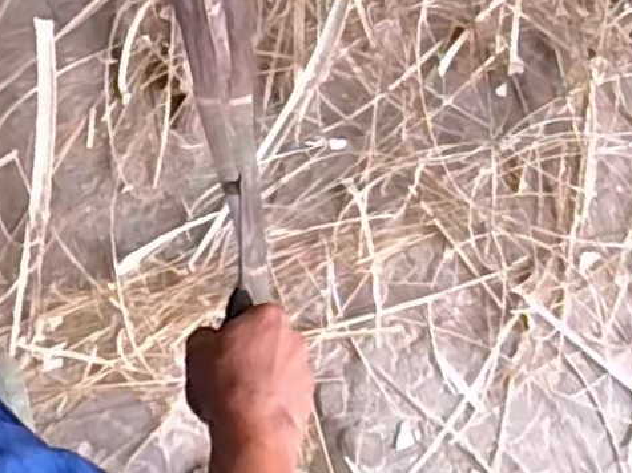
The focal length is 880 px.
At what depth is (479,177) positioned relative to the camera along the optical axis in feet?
4.329

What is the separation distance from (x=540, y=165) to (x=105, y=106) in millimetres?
683

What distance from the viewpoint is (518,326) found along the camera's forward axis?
51.31 inches

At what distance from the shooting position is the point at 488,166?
1.317 metres

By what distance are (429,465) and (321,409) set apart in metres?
0.170

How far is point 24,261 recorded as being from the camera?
1324 mm

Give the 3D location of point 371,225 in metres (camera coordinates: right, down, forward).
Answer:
(0.085, -0.018, 1.333)

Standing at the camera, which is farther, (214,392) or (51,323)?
(51,323)

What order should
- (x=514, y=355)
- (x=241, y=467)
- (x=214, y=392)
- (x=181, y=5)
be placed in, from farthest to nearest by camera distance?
1. (x=514, y=355)
2. (x=214, y=392)
3. (x=241, y=467)
4. (x=181, y=5)

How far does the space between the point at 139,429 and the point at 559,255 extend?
0.661 metres

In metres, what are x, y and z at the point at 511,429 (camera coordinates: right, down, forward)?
(0.279, 0.274, 1.272)

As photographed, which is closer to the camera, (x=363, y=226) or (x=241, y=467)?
(x=241, y=467)

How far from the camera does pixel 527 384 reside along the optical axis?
128.9cm

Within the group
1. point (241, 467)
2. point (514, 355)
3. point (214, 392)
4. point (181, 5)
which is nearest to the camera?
point (181, 5)

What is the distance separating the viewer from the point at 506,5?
1387 mm

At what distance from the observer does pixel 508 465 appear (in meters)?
1.259

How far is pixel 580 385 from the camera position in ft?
4.206

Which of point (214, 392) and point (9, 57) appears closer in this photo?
point (214, 392)

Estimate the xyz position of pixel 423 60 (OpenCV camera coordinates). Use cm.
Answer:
(17.1, -27.9, 136.9)

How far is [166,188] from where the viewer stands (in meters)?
1.363

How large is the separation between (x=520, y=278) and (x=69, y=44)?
799mm

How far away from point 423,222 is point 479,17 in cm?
34.9

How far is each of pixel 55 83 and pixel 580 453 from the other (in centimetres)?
94.5
